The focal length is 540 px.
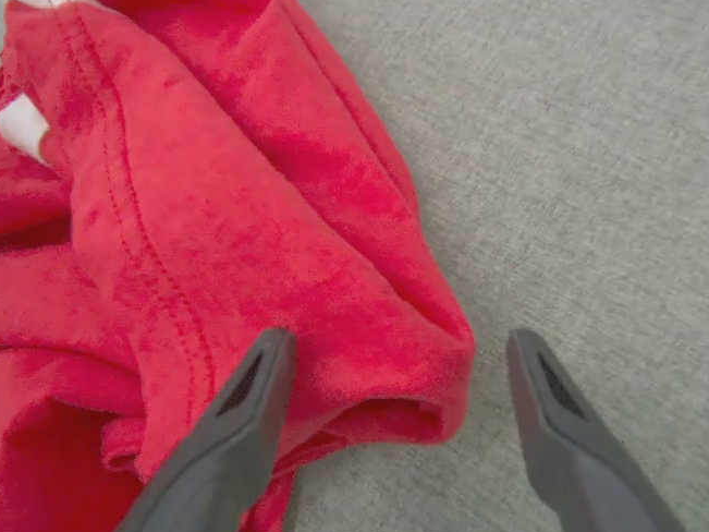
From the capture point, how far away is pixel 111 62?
0.14 metres

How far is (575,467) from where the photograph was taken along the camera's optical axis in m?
0.07

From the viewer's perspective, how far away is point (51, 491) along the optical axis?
12.5cm

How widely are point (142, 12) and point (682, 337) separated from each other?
0.17m

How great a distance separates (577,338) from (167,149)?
0.11 meters

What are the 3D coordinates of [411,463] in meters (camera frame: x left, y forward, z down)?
(-0.014, 0.130, 0.048)

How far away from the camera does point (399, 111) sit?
0.17 metres

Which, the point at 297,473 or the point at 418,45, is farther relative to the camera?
the point at 418,45

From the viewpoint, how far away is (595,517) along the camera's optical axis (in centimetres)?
6.7

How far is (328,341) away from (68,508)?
0.240ft

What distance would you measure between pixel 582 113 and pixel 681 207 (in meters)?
0.04

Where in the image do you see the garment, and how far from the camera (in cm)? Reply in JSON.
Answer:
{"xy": [142, 233], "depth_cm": 12.3}

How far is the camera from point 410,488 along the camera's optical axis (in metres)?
0.13

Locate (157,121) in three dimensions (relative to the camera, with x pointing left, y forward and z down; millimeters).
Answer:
(46, 132, -34)

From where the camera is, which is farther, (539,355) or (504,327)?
(504,327)

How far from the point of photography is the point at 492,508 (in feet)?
0.40

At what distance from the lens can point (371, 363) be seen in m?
0.11

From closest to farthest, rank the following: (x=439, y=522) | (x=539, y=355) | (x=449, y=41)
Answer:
1. (x=539, y=355)
2. (x=439, y=522)
3. (x=449, y=41)
